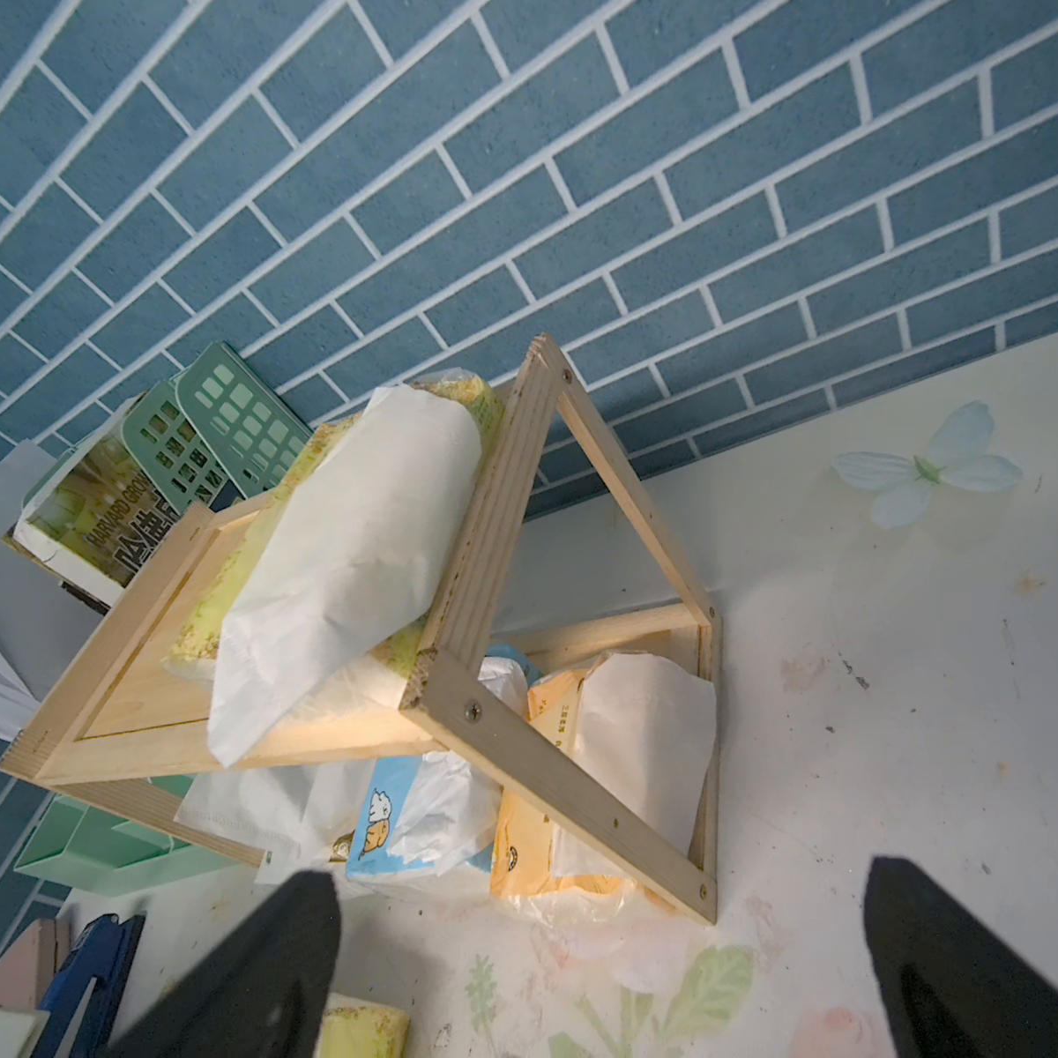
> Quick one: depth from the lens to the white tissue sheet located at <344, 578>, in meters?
Looks like 0.172 meters.
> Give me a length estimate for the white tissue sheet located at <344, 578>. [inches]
Looks like 5.0 inches.
